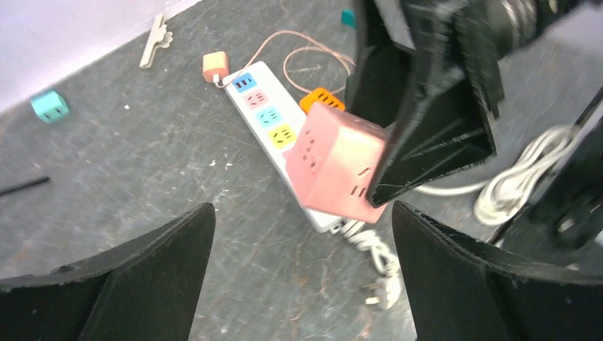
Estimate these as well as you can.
Query: So is the pink cube socket closer to the fingertips, or the white power strip?
Result: the pink cube socket
Query: Side offset from my fingertips to the white plug @ (386, 288)?
Result: right: 9.2 centimeters
Query: Along the gripper's pointing direction, how far is the fingertip plane from the white plug @ (386, 288)?
Result: 3.6 centimeters
